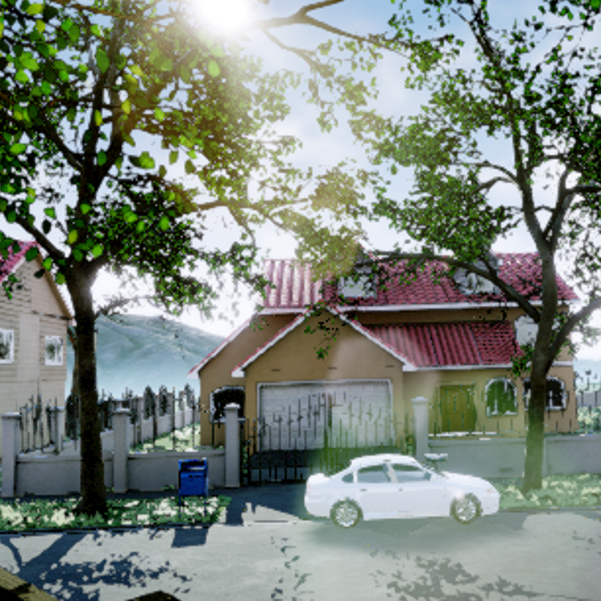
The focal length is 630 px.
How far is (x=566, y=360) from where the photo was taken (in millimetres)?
29573

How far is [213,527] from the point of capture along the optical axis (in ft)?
49.5

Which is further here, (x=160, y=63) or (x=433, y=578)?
(x=433, y=578)

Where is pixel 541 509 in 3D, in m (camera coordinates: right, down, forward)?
(5.94, 5.14, 14.98)

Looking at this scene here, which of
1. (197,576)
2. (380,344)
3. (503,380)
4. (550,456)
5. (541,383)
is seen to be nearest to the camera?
(197,576)

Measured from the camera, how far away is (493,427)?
2732cm

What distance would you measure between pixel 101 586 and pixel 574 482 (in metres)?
12.6

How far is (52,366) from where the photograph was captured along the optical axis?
31.1m

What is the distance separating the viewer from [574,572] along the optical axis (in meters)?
10.4

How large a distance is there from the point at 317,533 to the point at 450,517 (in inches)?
132

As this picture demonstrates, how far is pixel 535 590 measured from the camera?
9678 millimetres

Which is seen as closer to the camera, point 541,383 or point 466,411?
point 541,383

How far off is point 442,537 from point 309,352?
11.8 metres

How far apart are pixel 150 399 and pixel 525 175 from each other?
24505 mm

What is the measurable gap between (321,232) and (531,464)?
33.5ft

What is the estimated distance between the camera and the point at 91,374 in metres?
17.1

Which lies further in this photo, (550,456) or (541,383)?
(550,456)

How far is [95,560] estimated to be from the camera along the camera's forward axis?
1270 centimetres

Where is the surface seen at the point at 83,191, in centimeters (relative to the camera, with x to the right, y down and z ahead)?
(-570, -289, 1726)

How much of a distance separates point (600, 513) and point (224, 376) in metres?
19.1

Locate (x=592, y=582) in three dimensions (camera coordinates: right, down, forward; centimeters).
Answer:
(477, 459, 987)

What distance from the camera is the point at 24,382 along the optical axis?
92.8 ft

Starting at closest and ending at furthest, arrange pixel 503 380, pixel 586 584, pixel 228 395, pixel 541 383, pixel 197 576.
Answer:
pixel 586 584 → pixel 197 576 → pixel 541 383 → pixel 503 380 → pixel 228 395
